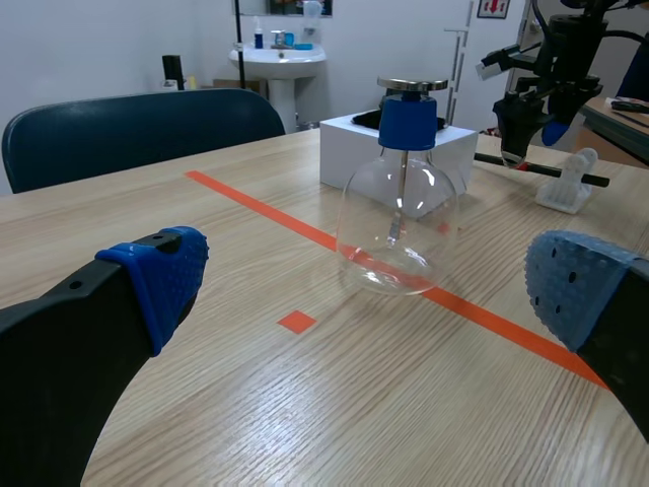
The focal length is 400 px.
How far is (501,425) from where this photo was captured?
21.2 centimetres

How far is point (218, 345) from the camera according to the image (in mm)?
256

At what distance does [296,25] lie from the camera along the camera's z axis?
2450 millimetres

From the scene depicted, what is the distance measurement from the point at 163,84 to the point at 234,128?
4.371ft

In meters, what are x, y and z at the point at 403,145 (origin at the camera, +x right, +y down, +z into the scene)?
(0.051, -0.071, 0.269)

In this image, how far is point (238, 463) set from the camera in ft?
0.618

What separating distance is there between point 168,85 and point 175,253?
1909mm

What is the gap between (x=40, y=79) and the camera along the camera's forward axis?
46.53 inches

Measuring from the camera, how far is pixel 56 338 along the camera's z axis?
0.212ft

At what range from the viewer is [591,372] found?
0.248 m

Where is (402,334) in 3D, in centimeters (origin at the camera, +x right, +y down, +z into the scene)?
(5.1, 5.7, 27.3)

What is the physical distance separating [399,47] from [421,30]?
0.510ft

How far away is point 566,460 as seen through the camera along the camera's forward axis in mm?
196

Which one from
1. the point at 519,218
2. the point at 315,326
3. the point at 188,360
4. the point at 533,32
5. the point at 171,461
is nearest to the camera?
the point at 171,461

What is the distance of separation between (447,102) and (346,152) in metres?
2.352

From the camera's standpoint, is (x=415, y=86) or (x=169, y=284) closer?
(x=169, y=284)

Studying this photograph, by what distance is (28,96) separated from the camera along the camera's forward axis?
115.7cm

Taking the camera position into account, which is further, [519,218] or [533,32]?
[533,32]

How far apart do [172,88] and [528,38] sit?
99.65 inches

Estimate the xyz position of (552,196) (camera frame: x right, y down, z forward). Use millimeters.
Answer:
(272, -66, 480)

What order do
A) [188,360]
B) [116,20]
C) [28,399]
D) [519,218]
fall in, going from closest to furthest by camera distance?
[28,399] → [188,360] → [519,218] → [116,20]

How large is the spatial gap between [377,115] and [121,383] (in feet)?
1.506

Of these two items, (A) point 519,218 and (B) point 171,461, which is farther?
(A) point 519,218
